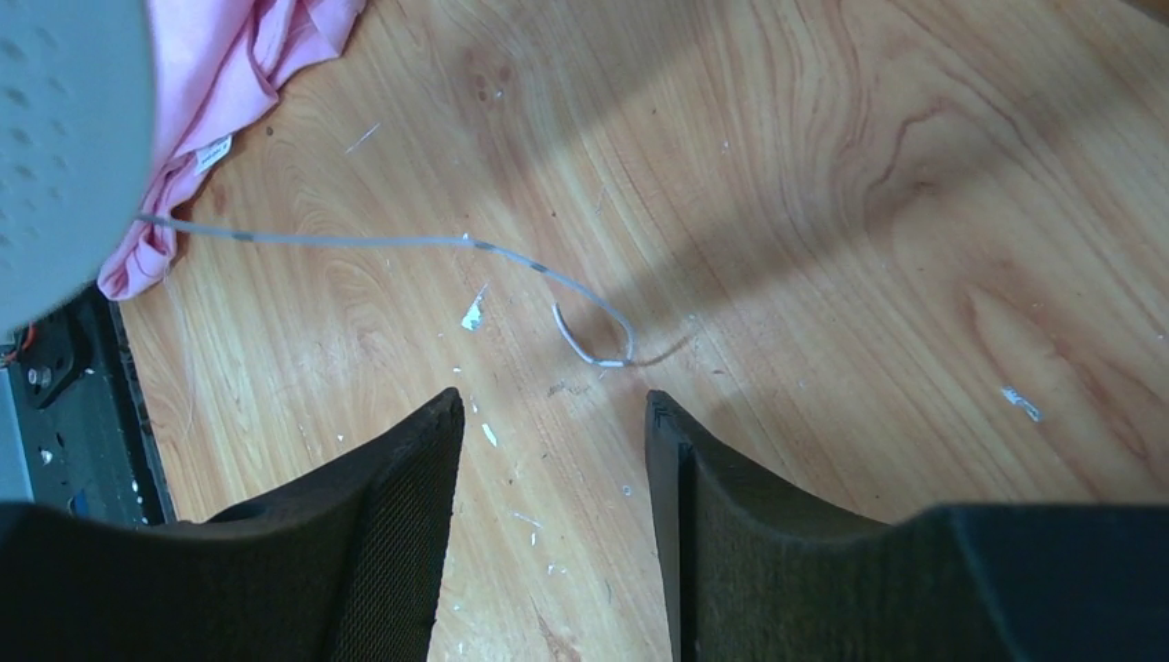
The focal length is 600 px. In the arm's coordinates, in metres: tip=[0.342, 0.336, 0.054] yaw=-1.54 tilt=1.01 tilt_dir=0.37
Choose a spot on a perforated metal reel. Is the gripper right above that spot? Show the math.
Perforated metal reel: at (75, 207)
Spot straight below the gripper: (620, 396)
Gap right in the image ≈ -0.035 m
Gap up in the image ≈ 0.035 m
Image right, in the arm's axes = (cos(yaw), sin(yaw)) = (cos(-1.54), sin(-1.54)) = (0.031, -1.000)
Image up, in the arm's axes = (-sin(yaw), cos(yaw)) = (1.000, 0.031)
Move = gap right · image right + gap up · image up = -0.035 · (0.031, -1.000) + 0.035 · (1.000, 0.031) = (0.034, 0.036) m
Target = tip + move = (0.342, 0.336) + (0.034, 0.036) = (0.376, 0.372) m
Distance to move = √(0.034² + 0.036²) = 0.050 m
Lined up (within 0.02 m)? 0.050 ≥ 0.02, so no
